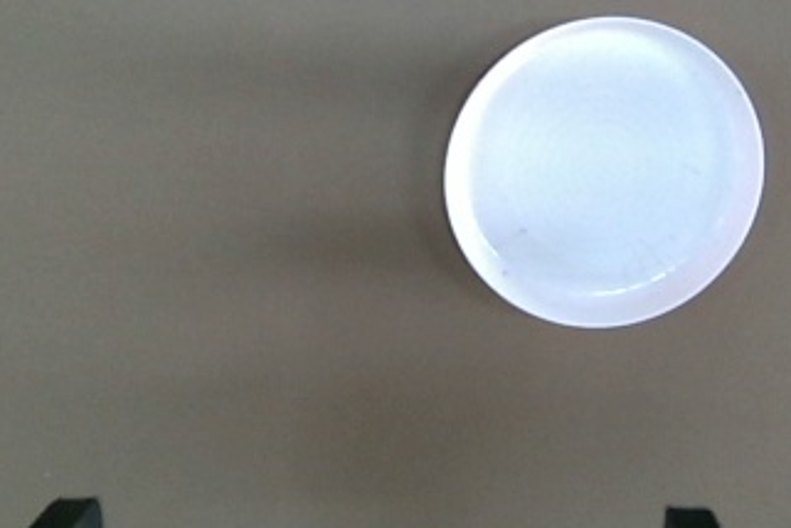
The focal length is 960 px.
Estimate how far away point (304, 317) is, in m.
0.584
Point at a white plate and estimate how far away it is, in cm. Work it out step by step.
Pixel: (604, 171)
Opposite edges: (447, 172), (762, 172)
Size in the image = 762 − 447 = 315 px
Real size ≈ 18.3 cm
Distance from the camera = focal length × real size ÷ size in the image = 960 × 18.3 ÷ 315 = 55.8 cm
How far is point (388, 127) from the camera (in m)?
0.554
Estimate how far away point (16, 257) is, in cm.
56.5
